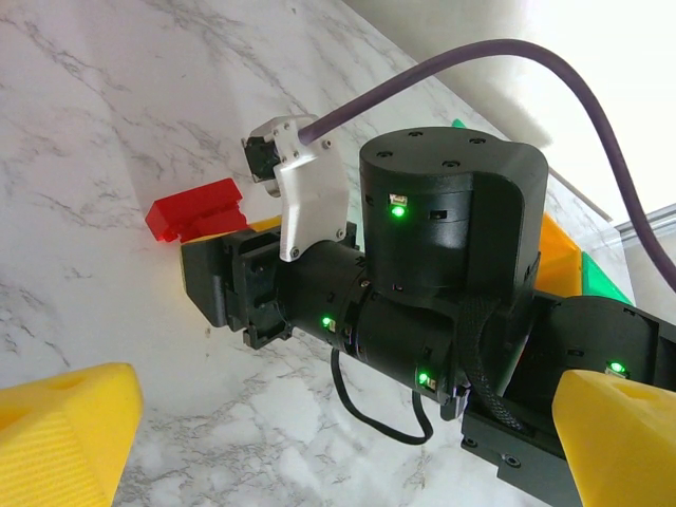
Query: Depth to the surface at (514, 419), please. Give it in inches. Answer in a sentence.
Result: The surface at (514, 419) sits 5.9 inches from the camera.
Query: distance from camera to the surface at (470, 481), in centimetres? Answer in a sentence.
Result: The surface at (470, 481) appears at a camera distance of 38.6 centimetres.
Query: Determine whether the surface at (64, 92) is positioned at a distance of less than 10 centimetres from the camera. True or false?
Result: false
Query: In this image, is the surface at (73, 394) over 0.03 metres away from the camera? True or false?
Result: true
